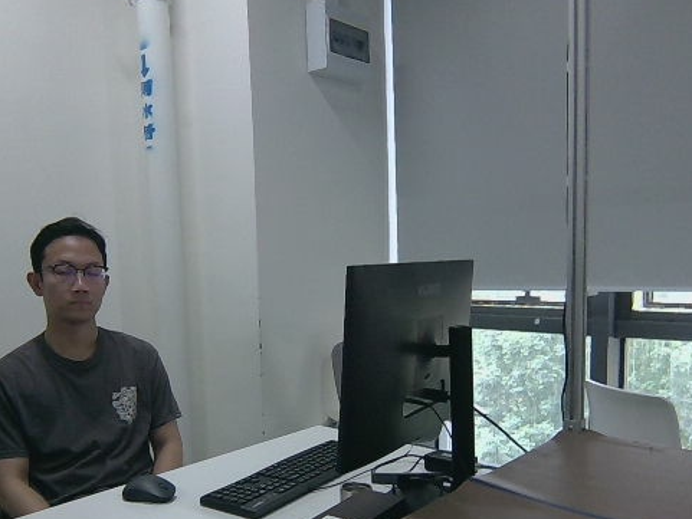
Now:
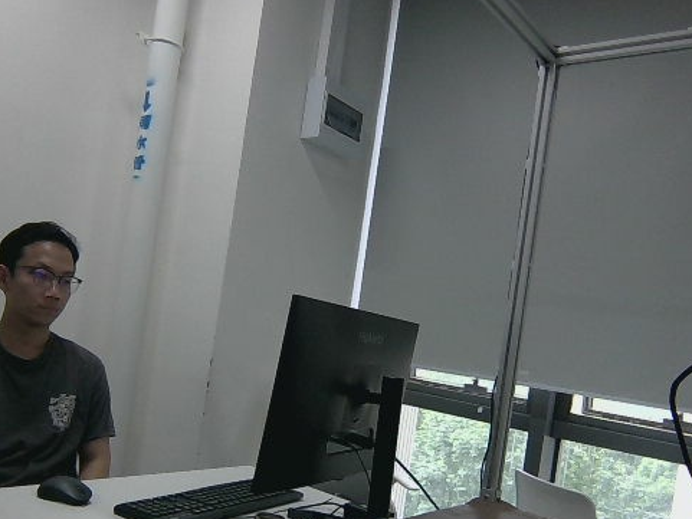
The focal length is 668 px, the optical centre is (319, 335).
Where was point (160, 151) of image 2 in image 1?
[168, 116]
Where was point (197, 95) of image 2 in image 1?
[194, 48]
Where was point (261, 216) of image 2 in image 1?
[282, 164]
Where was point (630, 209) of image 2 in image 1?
[673, 85]
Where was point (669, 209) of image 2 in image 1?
out of view
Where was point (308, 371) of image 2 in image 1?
[373, 341]
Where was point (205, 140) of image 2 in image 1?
[210, 95]
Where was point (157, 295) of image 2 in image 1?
[193, 264]
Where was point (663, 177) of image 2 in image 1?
out of view
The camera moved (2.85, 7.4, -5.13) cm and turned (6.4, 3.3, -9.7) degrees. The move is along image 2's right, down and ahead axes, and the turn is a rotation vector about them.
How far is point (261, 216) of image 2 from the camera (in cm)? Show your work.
Same point in image 1: (282, 164)
Lens distortion: small
With the camera's turn undone = (282, 164) rotated by (-6.4, -3.3, 9.7) degrees = (267, 234)
Parallax in y = 234 - 216 = 18 px
Pixels from centre = 234 - 335 = -101 px
Depth = (focal length × move down - pixels from centre × move ahead) / parallax = (668 × 7.4 - (-101) × (-5.13)) / 18 = (4943.2 - 518.13) / 18 = 4425.07 / 18 = 245.8 cm
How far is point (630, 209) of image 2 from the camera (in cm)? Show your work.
Same point in image 1: (673, 85)
Lens distortion: small
With the camera's turn undone = (673, 85) rotated by (-6.4, -3.3, 9.7) degrees = (644, 228)
Parallax in y = 228 - 209 = 19 px
Pixels from centre = 228 - 335 = -107 px
Depth = (focal length × move down - pixels from centre × move ahead) / parallax = (668 × 7.4 - (-107) × (-5.13)) / 19 = (4943.2 - 548.91) / 19 = 4394.29 / 19 = 231.3 cm
